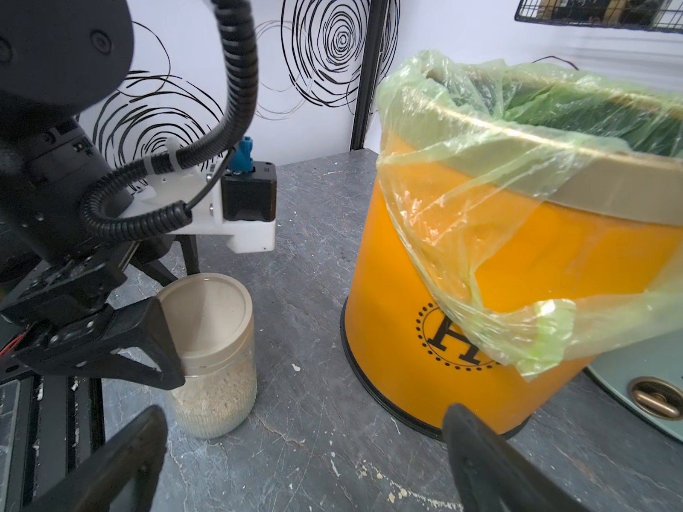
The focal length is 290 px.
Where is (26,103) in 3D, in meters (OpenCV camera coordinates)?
(-0.094, -0.042, 0.074)

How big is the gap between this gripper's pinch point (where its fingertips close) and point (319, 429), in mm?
218

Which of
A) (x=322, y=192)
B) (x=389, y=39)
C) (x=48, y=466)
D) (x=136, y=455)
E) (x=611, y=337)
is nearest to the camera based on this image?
(x=136, y=455)

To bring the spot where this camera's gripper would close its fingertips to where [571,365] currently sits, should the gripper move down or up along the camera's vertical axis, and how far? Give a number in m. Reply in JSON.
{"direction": "down", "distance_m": 0.021}

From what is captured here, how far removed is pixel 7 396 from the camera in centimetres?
24.3

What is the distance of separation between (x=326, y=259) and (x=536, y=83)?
31.5 centimetres

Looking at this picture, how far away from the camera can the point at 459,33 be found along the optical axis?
2.101 ft

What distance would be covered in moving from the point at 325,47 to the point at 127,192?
2.333 ft

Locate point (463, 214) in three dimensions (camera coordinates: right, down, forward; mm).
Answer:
(67, -21, 170)

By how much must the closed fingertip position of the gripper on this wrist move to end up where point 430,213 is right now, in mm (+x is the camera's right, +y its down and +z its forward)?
(63, -74, 85)

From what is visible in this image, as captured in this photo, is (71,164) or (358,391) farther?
(358,391)

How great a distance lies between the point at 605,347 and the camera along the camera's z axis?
0.177 m

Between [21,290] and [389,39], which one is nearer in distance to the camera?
[21,290]

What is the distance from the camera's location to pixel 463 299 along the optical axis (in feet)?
0.629

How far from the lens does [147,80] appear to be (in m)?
0.511

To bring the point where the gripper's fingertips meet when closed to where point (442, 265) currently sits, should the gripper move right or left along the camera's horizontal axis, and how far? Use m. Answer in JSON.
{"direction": "right", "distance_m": 0.072}

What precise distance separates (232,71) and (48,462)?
340 millimetres

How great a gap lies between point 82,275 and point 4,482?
0.238 m

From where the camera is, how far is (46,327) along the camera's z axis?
0.132 meters

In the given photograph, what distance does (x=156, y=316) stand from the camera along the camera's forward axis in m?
0.146

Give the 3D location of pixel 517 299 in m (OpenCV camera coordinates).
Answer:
(0.102, 0.024, 0.183)

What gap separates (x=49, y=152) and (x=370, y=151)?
794 millimetres

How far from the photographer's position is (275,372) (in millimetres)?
316

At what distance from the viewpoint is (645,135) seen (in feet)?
0.859

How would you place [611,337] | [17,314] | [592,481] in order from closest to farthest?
[17,314]
[611,337]
[592,481]

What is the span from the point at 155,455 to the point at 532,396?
0.273m

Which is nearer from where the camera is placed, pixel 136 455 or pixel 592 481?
pixel 136 455
